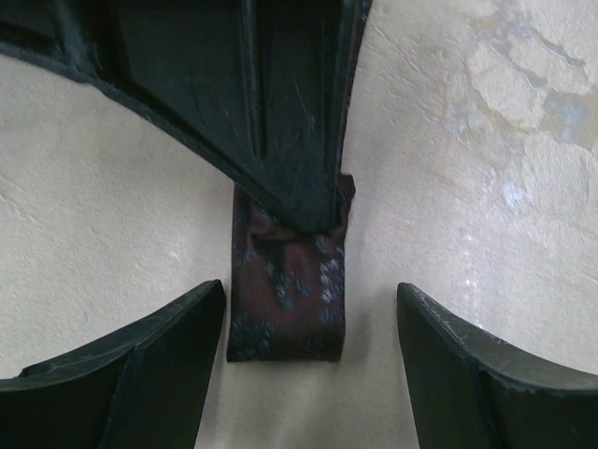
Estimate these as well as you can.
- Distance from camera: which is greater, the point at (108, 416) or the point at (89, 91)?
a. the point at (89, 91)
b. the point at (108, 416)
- a
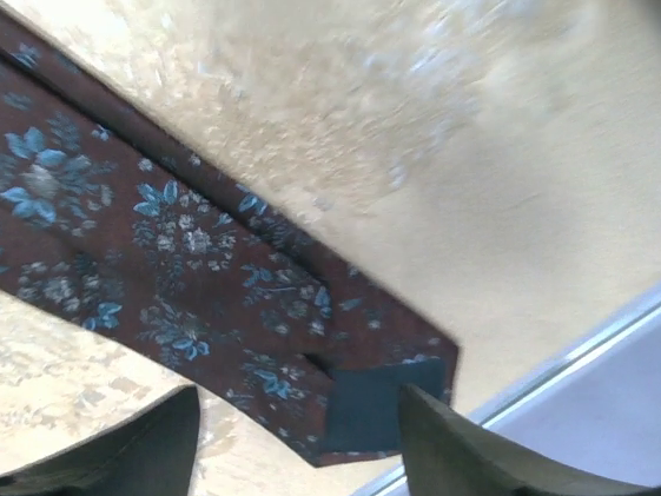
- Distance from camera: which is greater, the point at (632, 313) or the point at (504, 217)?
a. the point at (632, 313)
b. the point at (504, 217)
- a
